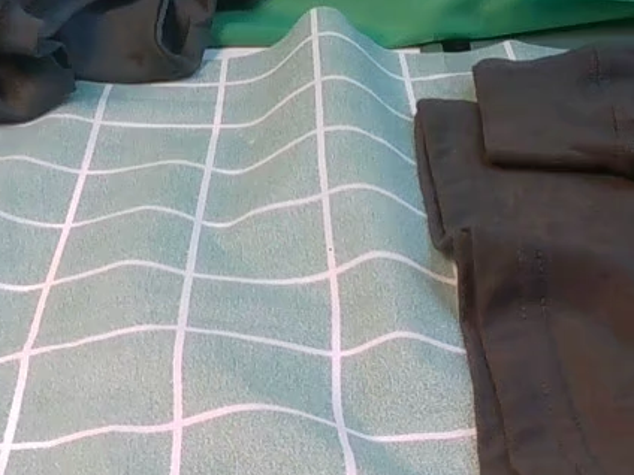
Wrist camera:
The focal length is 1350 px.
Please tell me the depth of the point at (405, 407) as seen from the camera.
38.8 cm
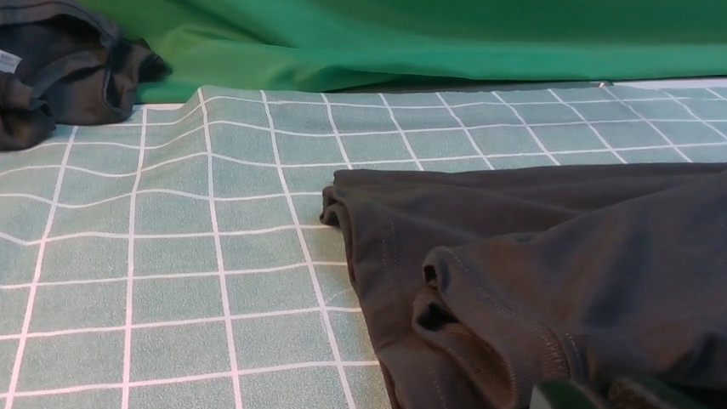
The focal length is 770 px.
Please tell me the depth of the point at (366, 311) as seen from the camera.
36.9 cm
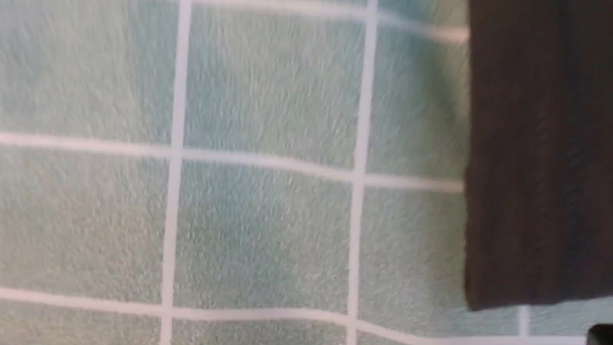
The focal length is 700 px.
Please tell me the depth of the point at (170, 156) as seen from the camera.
17.9 cm
